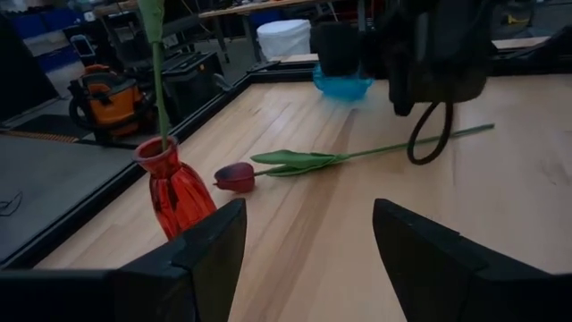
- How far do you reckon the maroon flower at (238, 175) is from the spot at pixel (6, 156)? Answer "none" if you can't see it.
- about 346.6 centimeters
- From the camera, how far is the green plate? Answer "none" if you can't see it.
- none
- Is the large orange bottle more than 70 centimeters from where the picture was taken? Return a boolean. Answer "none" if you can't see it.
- none
